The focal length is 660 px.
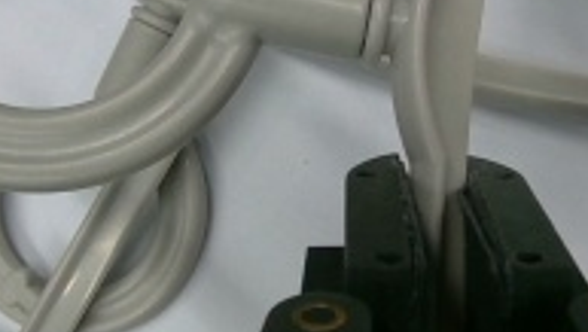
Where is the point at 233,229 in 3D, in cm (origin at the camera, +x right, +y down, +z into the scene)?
(-1.4, 1.5, 15.8)

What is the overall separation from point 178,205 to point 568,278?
0.103 m

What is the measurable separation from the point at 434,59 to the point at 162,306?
97 millimetres

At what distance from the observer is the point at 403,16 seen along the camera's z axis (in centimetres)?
8.9

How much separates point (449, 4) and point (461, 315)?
1.67 inches

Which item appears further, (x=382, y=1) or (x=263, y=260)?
(x=263, y=260)

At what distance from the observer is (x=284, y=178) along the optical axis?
0.155m

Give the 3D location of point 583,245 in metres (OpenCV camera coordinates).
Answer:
(0.062, 0.017, 0.136)

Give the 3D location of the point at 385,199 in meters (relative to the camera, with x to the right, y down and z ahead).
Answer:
(0.013, 0.005, 0.090)

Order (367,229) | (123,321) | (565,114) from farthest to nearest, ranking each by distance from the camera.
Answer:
(123,321)
(565,114)
(367,229)

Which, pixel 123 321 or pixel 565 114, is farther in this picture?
pixel 123 321

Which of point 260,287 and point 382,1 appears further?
point 260,287

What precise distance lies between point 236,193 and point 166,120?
67 millimetres

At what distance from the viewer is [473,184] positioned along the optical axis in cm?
9.2

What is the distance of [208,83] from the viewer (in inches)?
3.63

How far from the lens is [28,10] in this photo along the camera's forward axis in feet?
0.579

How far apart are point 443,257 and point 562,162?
6.1 centimetres

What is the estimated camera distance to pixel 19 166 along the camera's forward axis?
93 mm

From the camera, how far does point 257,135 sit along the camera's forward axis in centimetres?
15.8

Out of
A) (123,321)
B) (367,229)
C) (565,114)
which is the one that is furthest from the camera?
(123,321)

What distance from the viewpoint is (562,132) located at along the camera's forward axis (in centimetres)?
13.8

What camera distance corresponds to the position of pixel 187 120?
0.093 meters
